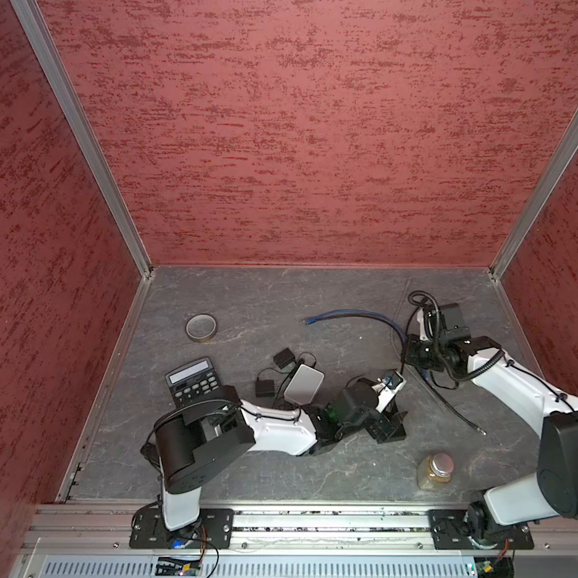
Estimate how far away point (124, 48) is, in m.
0.781
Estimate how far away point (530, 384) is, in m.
0.532
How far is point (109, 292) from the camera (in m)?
1.062
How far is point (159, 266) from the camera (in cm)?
125.5
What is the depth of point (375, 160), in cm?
96.9
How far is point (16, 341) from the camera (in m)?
0.713
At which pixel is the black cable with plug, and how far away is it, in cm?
(479, 429), 88.4 cm
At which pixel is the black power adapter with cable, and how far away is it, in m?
(264, 388), 0.957 m
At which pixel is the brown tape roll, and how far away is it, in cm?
(201, 327), 108.4 cm
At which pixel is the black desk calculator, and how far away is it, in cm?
(197, 380), 94.4 cm
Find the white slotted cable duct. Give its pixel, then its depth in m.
(224, 568), 0.712 m
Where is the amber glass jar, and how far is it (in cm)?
(434, 470), 73.4 cm
